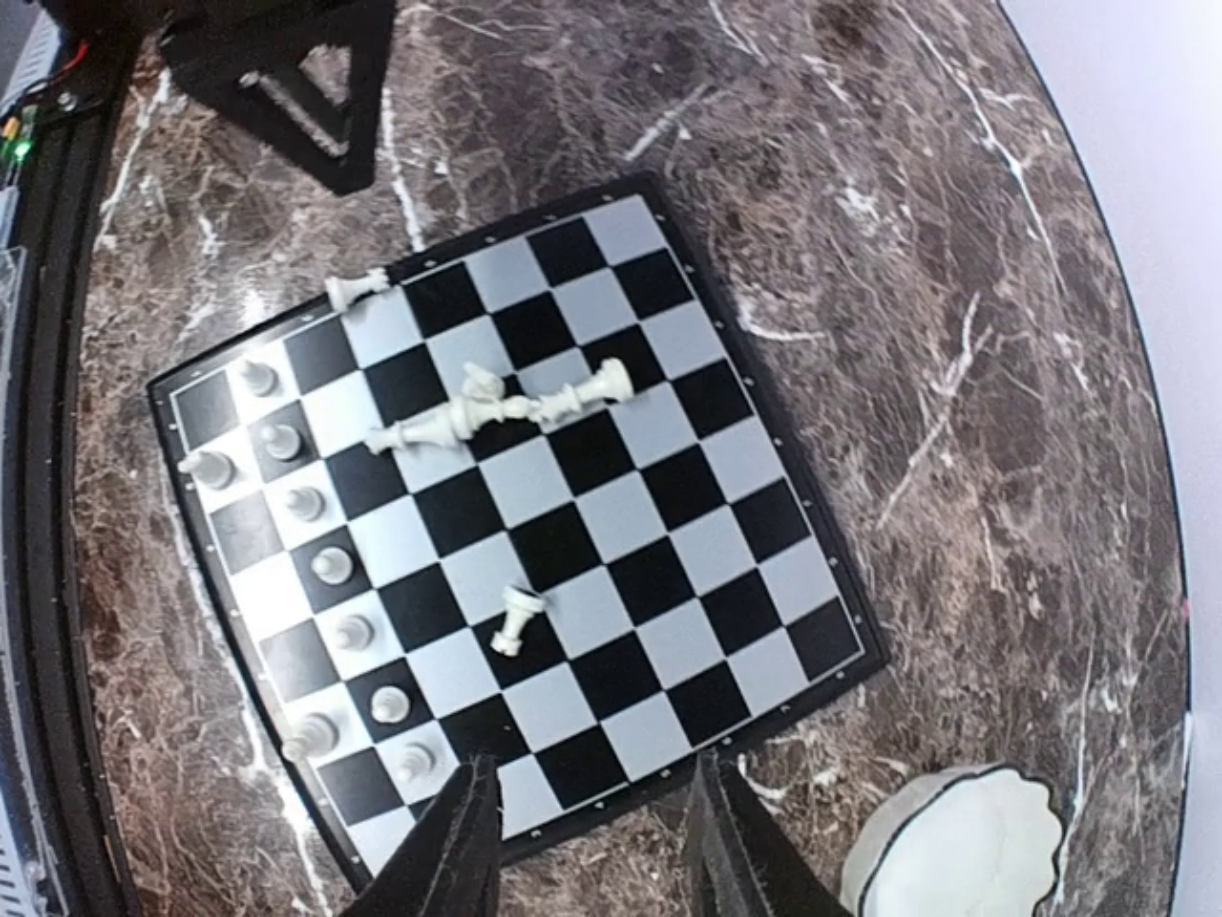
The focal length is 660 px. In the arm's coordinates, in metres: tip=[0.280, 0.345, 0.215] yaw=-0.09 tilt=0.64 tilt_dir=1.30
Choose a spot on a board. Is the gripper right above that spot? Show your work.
Board: at (669, 524)
Going straight down, the gripper lands at: (540, 655)
Gap right in the image ≈ 0.057 m
Gap up in the image ≈ 0.057 m
Image right, in the arm's axes = (cos(yaw), sin(yaw)) = (cos(-0.09), sin(-0.09)) = (0.996, -0.090)
Image up, in the arm's axes = (-sin(yaw), cos(yaw)) = (0.090, 0.996)
Move = gap right × image right + gap up × image up = 0.057 × (0.996, -0.090) + 0.057 × (0.090, 0.996) = (0.062, 0.052) m
New position = tip + move = (0.280, 0.345) + (0.062, 0.052) = (0.342, 0.397) m
Distance to move = √(0.062² + 0.052²) = 0.081 m
Lined up (within 0.02 m)? 0.081 ≥ 0.02, so no
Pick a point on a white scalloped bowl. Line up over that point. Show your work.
White scalloped bowl: at (961, 845)
Going straight down, the gripper lands at: (540, 655)
Gap right in the image ≈ 0.233 m
Gap up in the image ≈ -0.130 m
Image right, in the arm's axes = (cos(yaw), sin(yaw)) = (cos(-0.09), sin(-0.09)) = (0.996, -0.090)
Image up, in the arm's axes = (-sin(yaw), cos(yaw)) = (0.090, 0.996)
Move = gap right × image right + gap up × image up = 0.233 × (0.996, -0.090) + (-0.130) × (0.090, 0.996) = (0.220, -0.150) m
New position = tip + move = (0.280, 0.345) + (0.220, -0.150) = (0.500, 0.195) m
Distance to move = √(0.220² + (-0.150)²) = 0.266 m
Lined up already (within 0.02 m)? 0.266 ≥ 0.02, so no
